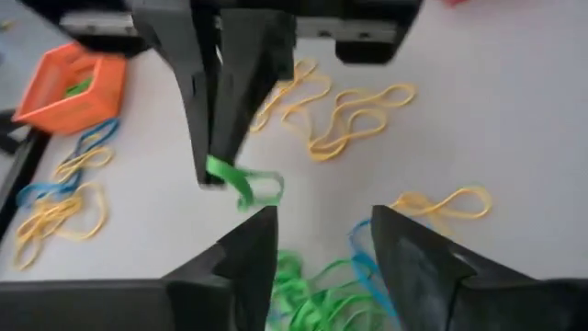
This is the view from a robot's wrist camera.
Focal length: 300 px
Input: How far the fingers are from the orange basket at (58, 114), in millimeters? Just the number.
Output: 438
